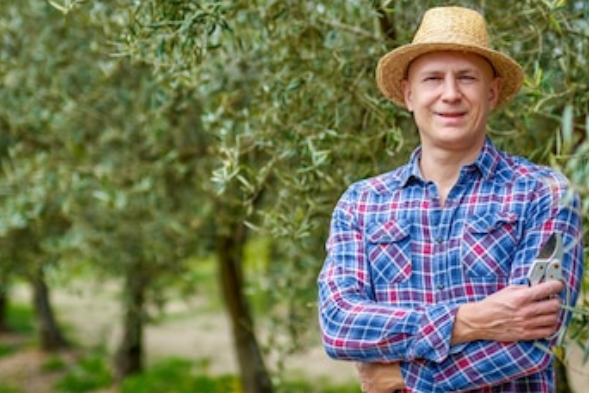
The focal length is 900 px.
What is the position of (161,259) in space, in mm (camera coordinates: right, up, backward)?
(-1533, -722, -10289)

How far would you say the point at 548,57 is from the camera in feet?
17.2

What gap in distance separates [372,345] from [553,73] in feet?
9.15

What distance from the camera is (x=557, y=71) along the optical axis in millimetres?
5461

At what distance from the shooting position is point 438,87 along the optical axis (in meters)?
3.48

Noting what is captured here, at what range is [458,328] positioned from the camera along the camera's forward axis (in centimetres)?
316

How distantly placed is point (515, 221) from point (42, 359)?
18434 millimetres

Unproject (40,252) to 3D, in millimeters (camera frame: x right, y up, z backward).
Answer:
(-4151, -915, -14608)

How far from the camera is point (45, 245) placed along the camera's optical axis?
9.96m

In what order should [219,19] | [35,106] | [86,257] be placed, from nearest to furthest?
1. [219,19]
2. [35,106]
3. [86,257]

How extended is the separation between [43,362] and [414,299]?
17.7m

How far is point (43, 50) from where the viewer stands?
29.0ft

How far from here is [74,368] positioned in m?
19.3

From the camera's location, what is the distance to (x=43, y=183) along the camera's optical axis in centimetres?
849

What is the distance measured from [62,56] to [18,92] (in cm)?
57

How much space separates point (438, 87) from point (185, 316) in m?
25.7

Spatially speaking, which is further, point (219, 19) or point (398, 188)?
point (219, 19)

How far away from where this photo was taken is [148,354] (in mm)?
20896

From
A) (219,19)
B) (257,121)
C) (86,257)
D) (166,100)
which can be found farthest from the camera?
(86,257)

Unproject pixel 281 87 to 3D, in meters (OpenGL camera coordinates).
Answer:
(-0.08, 0.68, -5.62)

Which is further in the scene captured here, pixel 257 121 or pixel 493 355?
pixel 257 121

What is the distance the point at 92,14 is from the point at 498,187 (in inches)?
166
